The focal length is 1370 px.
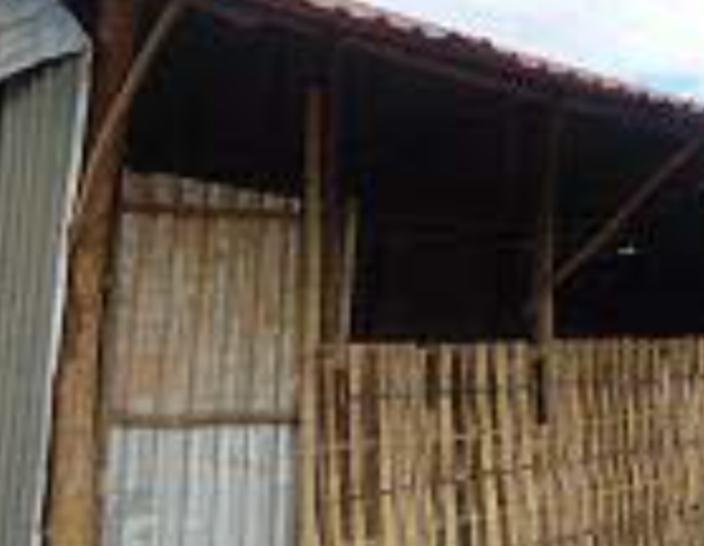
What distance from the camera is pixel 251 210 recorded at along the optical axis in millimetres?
6679

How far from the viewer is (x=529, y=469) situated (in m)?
7.64

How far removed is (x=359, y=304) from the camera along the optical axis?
11524mm

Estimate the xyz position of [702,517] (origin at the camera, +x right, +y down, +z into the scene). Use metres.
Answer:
(2.26, 1.57, 8.84)

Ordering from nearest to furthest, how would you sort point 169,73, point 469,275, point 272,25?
point 272,25
point 169,73
point 469,275

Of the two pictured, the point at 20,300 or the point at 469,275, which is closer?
the point at 20,300

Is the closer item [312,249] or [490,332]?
[312,249]

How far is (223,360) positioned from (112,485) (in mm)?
779

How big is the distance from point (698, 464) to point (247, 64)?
12.6 feet

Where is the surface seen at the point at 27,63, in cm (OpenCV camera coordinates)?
(-154, -99, 648)

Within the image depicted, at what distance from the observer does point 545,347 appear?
778 cm

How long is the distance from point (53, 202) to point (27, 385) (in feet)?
2.72

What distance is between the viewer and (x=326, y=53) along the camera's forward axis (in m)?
7.80

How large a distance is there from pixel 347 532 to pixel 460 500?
81 centimetres

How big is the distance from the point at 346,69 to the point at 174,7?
297 centimetres

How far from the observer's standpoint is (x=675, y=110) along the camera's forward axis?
719 cm

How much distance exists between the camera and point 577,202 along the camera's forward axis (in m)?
12.1

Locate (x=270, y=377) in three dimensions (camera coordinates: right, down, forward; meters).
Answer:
(-0.39, 0.51, 6.67)

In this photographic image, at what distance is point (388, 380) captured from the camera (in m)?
6.96

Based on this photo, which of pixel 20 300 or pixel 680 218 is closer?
pixel 20 300

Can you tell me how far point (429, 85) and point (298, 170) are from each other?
5.64 ft

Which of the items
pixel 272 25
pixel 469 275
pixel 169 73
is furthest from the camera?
pixel 469 275

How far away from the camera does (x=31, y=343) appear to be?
6.23 metres
